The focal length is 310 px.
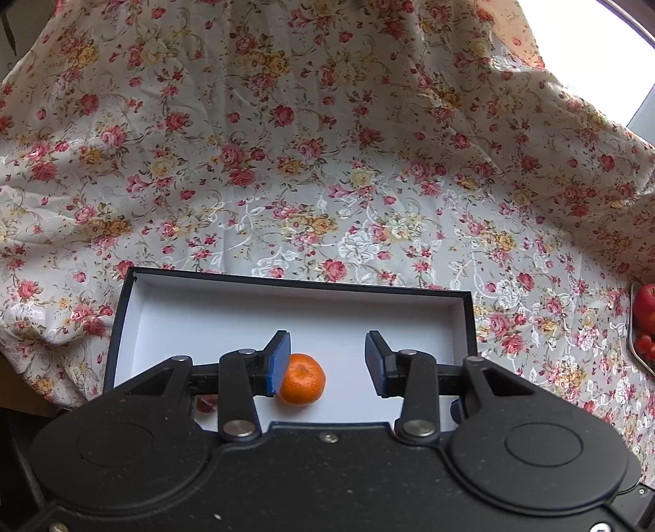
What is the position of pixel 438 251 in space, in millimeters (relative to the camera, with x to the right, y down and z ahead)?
(119, -16, 323)

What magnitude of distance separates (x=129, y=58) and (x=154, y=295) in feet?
0.817

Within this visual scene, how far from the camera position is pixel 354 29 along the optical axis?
0.259 meters

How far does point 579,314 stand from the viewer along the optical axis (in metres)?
0.296

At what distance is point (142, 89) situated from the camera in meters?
0.234

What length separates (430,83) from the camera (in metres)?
0.296

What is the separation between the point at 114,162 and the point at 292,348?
26.7 cm

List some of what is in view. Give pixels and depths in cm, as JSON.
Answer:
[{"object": "tangerine", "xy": [303, 385], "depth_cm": 21.8}, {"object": "cloth", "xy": [328, 164], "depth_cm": 35.3}]

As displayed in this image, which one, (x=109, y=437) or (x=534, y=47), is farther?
(x=534, y=47)

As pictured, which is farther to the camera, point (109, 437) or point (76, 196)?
point (76, 196)

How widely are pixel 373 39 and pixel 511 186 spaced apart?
0.261m

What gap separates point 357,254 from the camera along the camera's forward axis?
31.5 cm

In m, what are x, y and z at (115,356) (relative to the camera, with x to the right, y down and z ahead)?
(-0.191, 0.079, 0.214)

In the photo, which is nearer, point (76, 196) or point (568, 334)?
point (76, 196)

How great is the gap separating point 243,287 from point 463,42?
0.369 m

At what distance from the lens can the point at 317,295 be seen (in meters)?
0.262

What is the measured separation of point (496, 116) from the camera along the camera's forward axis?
0.312 m

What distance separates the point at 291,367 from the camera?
0.737 ft
